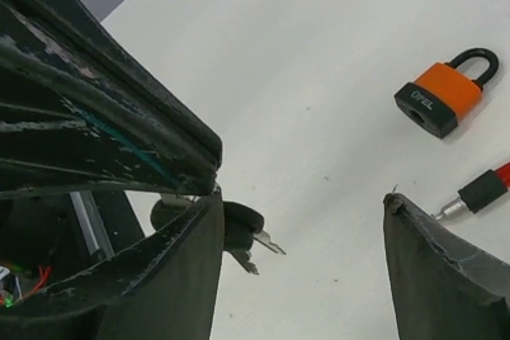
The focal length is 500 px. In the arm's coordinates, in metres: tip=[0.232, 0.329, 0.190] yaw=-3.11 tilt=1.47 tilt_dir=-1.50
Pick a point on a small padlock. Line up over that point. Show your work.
Small padlock: at (443, 94)
Where the gripper would land: (433, 326)
Error right in the image ~ 0.033 m
Error up in the image ~ 0.142 m
Image right, in the arm's axes = (cos(yaw), sin(yaw)) = (cos(-3.11), sin(-3.11)) = (-1.000, -0.032)
Image up, in the arm's axes = (-sin(yaw), cos(yaw)) = (0.032, -1.000)
Move = error right * image right + error up * image up = 0.033 * (-1.000, -0.032) + 0.142 * (0.032, -1.000) = (-0.028, -0.143) m
New position = tip + move = (0.232, 0.329) + (-0.028, -0.143) = (0.204, 0.186) m
Length of the move = sqrt((-0.028)**2 + (-0.143)**2) = 0.146 m
Lined up before moving (within 0.02 m)? 0.146 >= 0.02, so no
